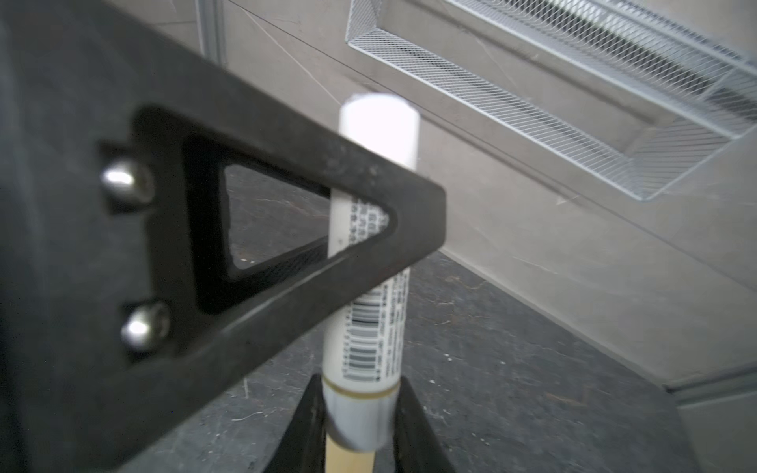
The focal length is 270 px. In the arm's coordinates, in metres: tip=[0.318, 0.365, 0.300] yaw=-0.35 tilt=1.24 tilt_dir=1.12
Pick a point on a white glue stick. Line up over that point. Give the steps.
White glue stick: at (379, 122)
Spot straight below the gripper: (358, 388)
Gap right in the image ≈ -0.016 m, after correcting for the viewing angle (in raw pixels, the point is right of the landing spot)
Gap up in the image ≈ 0.040 m
Image right, in the arm's axes = (cos(yaw), sin(yaw)) = (cos(-0.35), sin(-0.35)) = (0.939, -0.343)
Image up, in the arm's axes = (-sin(yaw), cos(yaw)) = (0.343, 0.939)
Move = gap right × image right + gap up × image up = -0.016 × (0.939, -0.343) + 0.040 × (0.343, 0.939) = (-0.001, 0.043) m
Target = tip + move = (0.318, 0.365) + (-0.001, 0.043) = (0.317, 0.408) m
Distance to move = √((-0.001)² + 0.043²) = 0.043 m
Already lined up (within 0.02 m)? 0.043 ≥ 0.02, so no
